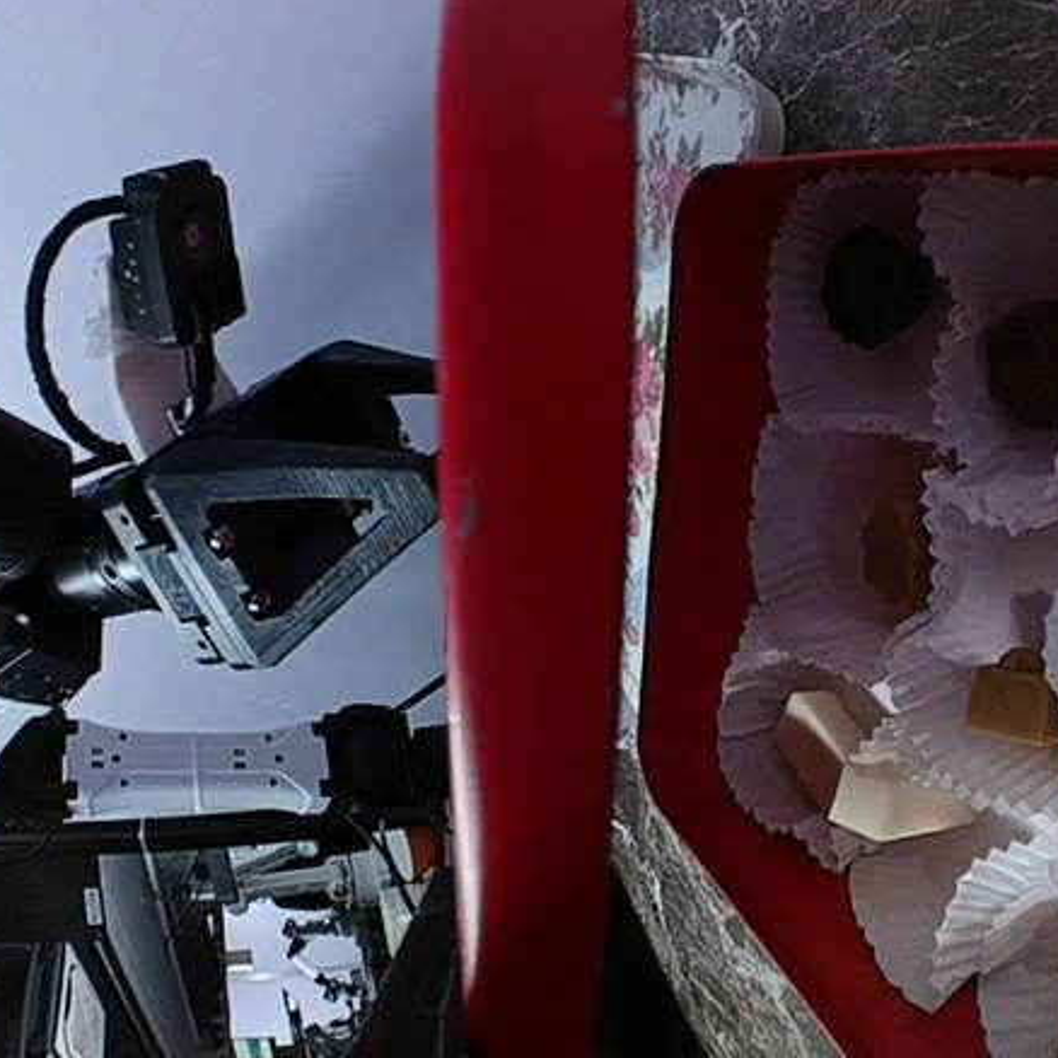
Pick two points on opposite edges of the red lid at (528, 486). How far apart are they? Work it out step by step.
True size: about 1.0 cm
Edge pixels: (440, 486), (624, 486)
Size in the image = 624 - 440 = 184 px
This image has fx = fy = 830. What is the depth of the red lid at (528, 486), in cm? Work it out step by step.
Depth = focal length * true size / size in the image = 830 * 1.0 / 184 = 4.5 cm
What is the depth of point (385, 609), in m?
0.82
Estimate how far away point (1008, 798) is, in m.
0.15
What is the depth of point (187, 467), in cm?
20.8
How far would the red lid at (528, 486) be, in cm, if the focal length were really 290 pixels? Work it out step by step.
Depth = focal length * true size / size in the image = 290 * 1.0 / 184 = 1.6 cm
